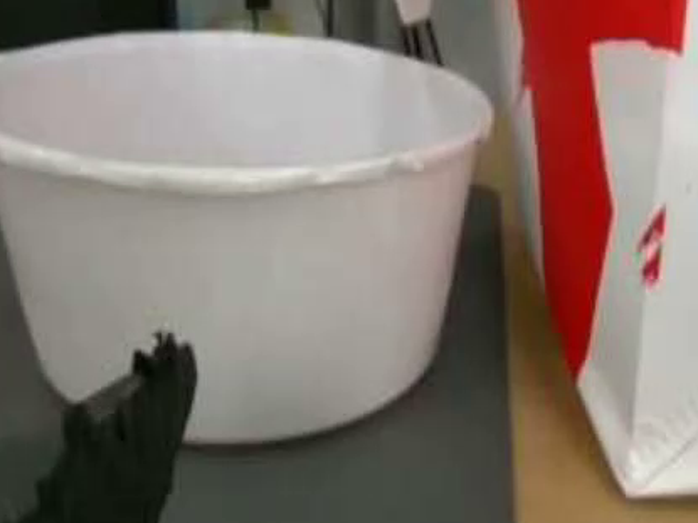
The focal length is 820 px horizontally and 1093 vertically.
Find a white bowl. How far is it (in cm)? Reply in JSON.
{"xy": [248, 194], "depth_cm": 28.0}
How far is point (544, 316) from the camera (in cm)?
46.5
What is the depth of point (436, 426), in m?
0.367
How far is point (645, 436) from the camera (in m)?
0.327
